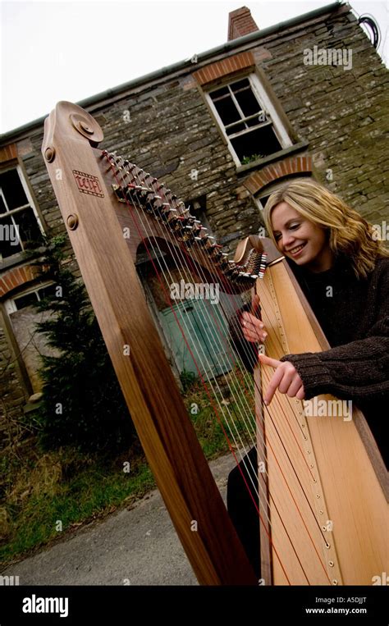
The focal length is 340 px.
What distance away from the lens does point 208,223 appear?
19.6 feet

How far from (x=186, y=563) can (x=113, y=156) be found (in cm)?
252

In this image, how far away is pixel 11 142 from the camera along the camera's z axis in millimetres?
6121

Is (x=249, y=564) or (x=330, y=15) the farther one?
(x=330, y=15)

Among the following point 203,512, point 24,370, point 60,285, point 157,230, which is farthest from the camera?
point 24,370

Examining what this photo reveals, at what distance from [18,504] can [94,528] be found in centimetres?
147

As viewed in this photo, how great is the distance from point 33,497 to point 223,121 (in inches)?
276

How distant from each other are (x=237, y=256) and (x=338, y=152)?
530 centimetres

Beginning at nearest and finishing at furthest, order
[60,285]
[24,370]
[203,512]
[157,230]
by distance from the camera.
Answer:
[203,512], [157,230], [60,285], [24,370]

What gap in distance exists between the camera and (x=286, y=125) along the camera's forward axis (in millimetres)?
6156

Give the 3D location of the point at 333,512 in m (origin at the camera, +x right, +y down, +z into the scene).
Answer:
(0.41, 0.59, 1.00)

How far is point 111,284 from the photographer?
616mm

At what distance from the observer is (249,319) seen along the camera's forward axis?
1.72 m

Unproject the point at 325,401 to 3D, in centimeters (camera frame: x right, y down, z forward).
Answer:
(46, 31, 120)

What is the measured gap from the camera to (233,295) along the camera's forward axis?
5.30 feet

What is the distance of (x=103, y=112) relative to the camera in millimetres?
6094

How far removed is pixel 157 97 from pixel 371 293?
6.18 meters

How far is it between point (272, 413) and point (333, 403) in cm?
30

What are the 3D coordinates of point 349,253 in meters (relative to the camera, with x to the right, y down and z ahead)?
(0.72, -0.28, 1.59)

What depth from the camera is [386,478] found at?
0.88 meters

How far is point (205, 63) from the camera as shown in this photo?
6203mm

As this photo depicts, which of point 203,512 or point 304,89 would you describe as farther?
point 304,89

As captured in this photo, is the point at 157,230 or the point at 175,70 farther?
the point at 175,70
